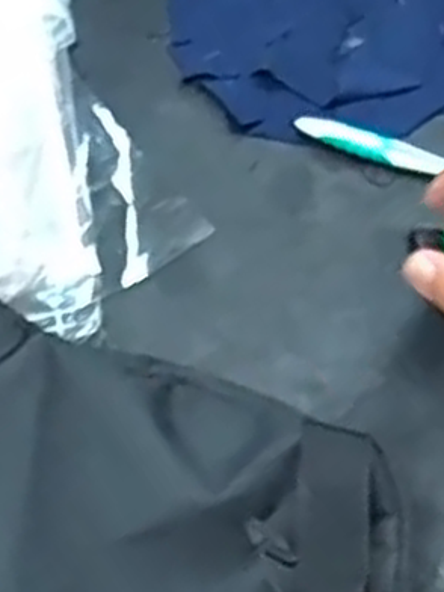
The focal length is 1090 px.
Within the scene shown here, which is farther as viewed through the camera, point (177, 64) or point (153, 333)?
point (177, 64)

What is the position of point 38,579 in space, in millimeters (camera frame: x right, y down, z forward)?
(-67, 104, 413)

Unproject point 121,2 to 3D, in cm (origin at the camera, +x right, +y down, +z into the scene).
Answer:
(-5.5, -16.2, 59.4)

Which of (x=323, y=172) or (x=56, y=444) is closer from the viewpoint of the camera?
(x=56, y=444)

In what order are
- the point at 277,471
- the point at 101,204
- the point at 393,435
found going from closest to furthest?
the point at 277,471
the point at 393,435
the point at 101,204

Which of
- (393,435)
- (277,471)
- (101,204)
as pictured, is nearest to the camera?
(277,471)

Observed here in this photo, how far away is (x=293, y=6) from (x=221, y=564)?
300 mm

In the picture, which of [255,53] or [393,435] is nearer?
[393,435]

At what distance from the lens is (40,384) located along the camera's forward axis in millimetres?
434

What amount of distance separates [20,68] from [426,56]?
0.688 ft

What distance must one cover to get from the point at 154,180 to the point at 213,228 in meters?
0.04

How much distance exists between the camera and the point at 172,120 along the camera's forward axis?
55.1 cm

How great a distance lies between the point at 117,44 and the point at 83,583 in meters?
0.30

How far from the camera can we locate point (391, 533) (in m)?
0.40

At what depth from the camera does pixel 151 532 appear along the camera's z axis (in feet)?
1.33

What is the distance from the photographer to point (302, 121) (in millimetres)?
534

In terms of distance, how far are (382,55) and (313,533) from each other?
0.27 m

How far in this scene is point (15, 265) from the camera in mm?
514

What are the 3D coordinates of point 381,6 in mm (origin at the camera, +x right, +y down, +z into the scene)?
(84, -152, 560)

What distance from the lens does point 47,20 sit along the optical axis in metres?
0.58

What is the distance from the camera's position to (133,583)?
0.40 m

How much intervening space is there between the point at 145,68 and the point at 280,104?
0.08 meters

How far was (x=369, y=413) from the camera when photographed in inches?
18.57
